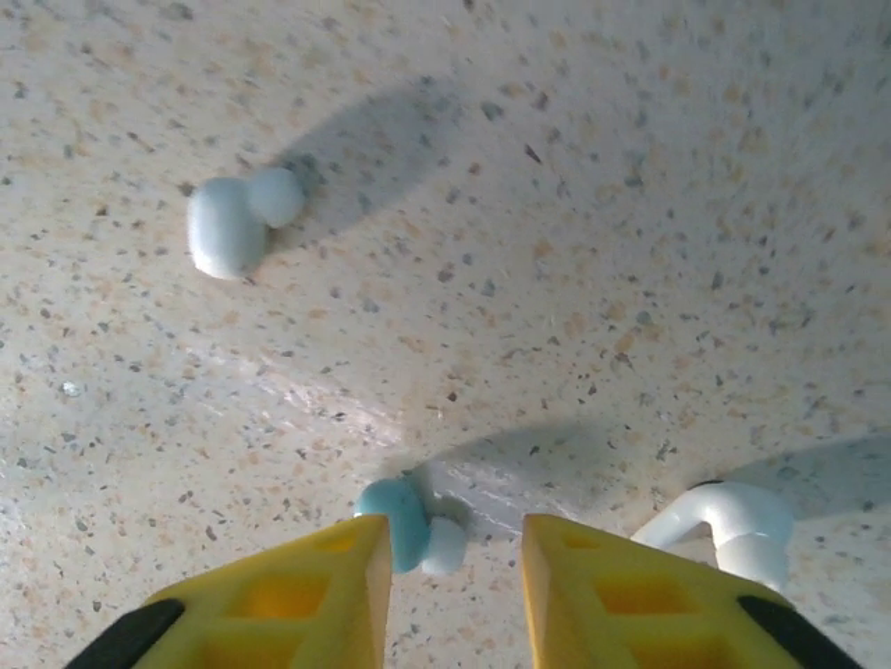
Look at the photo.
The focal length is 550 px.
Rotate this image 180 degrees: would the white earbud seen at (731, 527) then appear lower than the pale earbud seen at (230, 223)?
No
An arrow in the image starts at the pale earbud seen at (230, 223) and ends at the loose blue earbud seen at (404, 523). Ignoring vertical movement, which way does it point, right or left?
Right
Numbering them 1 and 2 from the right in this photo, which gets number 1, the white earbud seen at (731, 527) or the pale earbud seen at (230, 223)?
The white earbud
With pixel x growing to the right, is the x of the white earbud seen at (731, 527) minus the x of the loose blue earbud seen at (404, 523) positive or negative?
Positive
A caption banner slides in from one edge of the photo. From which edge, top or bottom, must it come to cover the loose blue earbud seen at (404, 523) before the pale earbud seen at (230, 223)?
Bottom
